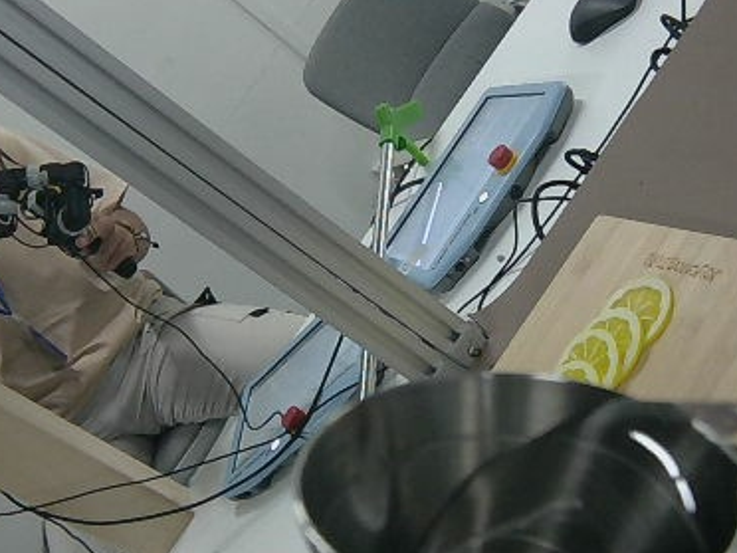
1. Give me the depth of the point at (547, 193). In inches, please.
39.6 inches
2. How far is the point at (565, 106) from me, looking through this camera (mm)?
1076 millimetres
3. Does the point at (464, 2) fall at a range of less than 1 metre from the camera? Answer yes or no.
no
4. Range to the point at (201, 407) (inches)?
63.6 inches
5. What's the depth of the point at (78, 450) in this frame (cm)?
125.6 centimetres
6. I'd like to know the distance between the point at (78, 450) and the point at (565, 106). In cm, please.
77.6 centimetres
